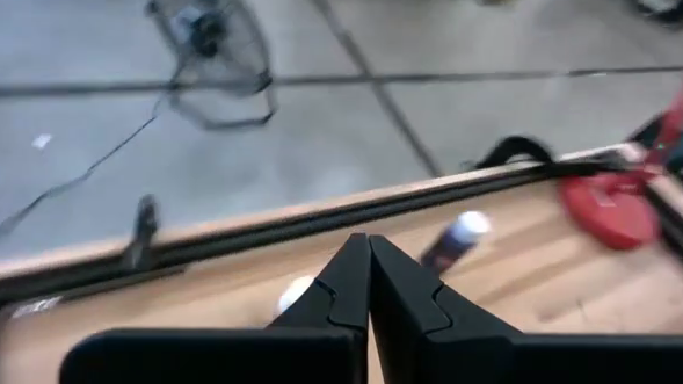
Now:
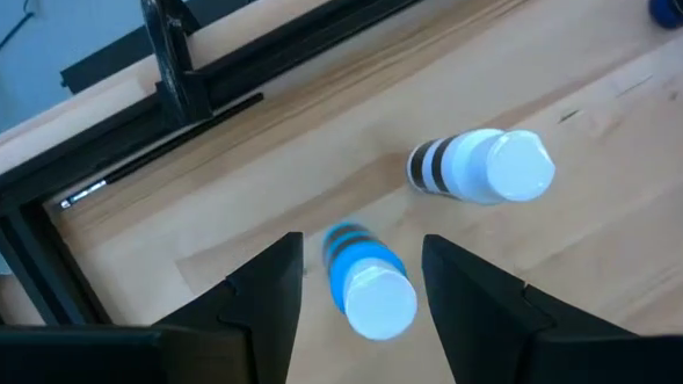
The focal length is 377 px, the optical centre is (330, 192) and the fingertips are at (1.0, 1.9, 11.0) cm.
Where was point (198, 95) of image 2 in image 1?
[148, 257]
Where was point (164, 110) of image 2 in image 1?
[122, 261]
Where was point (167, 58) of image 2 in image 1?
[137, 237]
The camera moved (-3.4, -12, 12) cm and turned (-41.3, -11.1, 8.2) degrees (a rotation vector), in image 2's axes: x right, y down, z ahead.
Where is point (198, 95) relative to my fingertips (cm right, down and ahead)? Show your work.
Match in image 1: (148, 257)
Lens distortion: small
Corrected for the turn = (148, 257) rotated by (41.3, 11.1, -8.2) degrees = (208, -9)
Shift in y = -9 - 95 = -104 px
Pixels from centre = -9 - 192 = -201 px
Depth = (focal length * move down - pixels from centre * move ahead) / shift = (377 * (-12) - (-201) * 12) / (-104) = (-4524 - (-2412)) / (-104) = -2112 / (-104) = 20.3 cm
Right of the camera = (x - centre x) * depth / focal length = (198 - 330) * 20.3 / 377 = -7.1 cm
Down from the camera = (y - centre y) * depth / focal length = (95 - 192) * 20.3 / 377 = -5.2 cm
Offset = (right, down, depth) - fingertips = (-7.1, -5.2, 20.3) - (1.0, 1.9, 11.0) = (-8.1, -7.1, 9.3) cm
Is that point where the fingertips would close? no
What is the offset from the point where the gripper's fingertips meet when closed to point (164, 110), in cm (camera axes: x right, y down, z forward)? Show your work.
Match in image 1: (122, 261)
Lens distortion: small
Corrected for the turn = (122, 261) rotated by (41.3, 11.1, -8.2) degrees = (185, 0)
Shift in y = 0 - 110 = -110 px
Pixels from centre = 0 - 192 = -192 px
Depth = (focal length * move down - pixels from centre * move ahead) / shift = (377 * (-12) - (-192) * 12) / (-110) = (-4524 - (-2304)) / (-110) = -2220 / (-110) = 20.2 cm
Right of the camera = (x - centre x) * depth / focal length = (164 - 330) * 20.2 / 377 = -8.9 cm
Down from the camera = (y - centre y) * depth / focal length = (110 - 192) * 20.2 / 377 = -4.4 cm
Offset = (right, down, depth) - fingertips = (-8.9, -4.4, 20.2) - (1.0, 1.9, 11.0) = (-9.9, -6.3, 9.2) cm
Is that point where the fingertips would close? no
